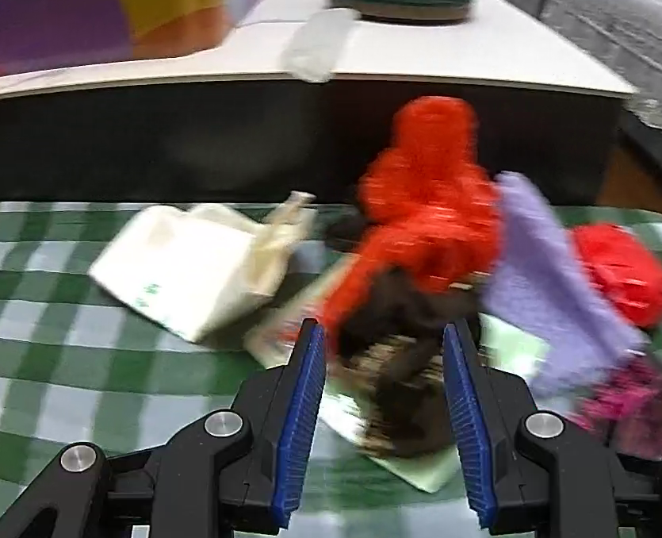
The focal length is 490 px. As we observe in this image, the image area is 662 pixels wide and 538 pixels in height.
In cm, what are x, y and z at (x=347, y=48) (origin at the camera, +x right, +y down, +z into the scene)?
(0.9, -15.4, 31.7)

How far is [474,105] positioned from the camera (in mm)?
288

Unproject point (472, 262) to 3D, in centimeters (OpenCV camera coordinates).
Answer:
(7.0, -0.3, 23.7)

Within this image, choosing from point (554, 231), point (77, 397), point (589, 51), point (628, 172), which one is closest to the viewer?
point (77, 397)

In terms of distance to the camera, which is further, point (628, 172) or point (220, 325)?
point (628, 172)

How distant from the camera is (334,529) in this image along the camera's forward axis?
0.589 feet

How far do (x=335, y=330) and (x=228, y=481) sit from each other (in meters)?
0.139

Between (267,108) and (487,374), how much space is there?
0.795 ft

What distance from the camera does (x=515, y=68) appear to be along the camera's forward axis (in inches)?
11.71

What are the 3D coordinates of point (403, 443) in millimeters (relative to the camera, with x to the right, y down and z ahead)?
(28, 72, 190)

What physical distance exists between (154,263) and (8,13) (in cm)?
23.1

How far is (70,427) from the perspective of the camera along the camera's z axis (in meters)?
0.209

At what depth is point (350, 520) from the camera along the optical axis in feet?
0.599

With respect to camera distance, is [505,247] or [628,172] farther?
[628,172]

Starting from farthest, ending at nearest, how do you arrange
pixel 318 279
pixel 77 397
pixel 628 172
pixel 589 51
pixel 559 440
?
pixel 589 51 > pixel 628 172 > pixel 318 279 > pixel 77 397 > pixel 559 440

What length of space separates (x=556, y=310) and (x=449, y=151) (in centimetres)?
10.4

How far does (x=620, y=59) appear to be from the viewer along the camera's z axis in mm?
998

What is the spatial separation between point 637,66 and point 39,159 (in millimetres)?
1200

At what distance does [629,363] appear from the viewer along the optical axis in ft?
0.652

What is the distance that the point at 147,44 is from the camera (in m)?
0.298

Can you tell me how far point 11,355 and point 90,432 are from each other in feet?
0.260

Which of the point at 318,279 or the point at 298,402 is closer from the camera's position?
the point at 298,402

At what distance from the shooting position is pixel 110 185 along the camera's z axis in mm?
332
